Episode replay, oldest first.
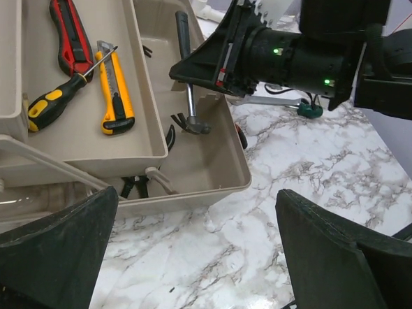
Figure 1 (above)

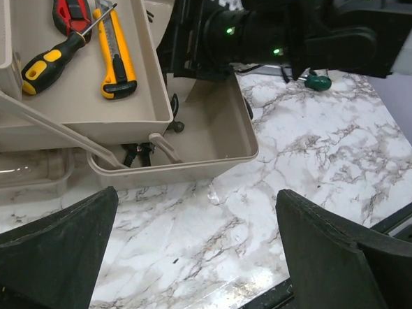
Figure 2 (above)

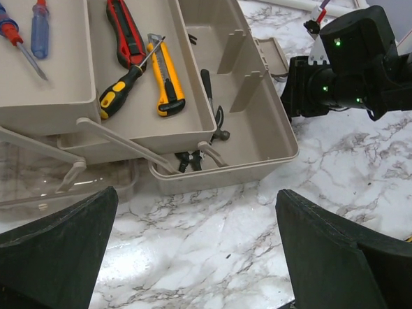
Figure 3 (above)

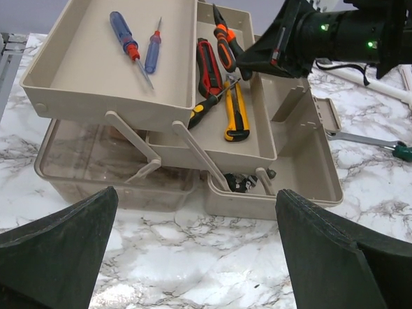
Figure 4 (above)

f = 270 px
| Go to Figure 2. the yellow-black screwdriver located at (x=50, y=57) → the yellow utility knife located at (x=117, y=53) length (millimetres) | 71 |
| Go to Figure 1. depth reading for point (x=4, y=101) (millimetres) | 203 |
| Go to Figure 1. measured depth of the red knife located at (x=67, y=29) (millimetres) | 354 |
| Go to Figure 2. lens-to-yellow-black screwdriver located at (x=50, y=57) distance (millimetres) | 271 |
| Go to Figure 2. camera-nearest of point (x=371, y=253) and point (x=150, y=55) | point (x=371, y=253) |
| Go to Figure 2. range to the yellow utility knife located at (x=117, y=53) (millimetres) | 315 |
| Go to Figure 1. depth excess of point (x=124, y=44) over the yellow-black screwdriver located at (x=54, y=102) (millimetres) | 99 |
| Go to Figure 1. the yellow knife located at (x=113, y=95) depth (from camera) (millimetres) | 333 |
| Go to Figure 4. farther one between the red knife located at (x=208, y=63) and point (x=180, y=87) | red knife located at (x=208, y=63) |
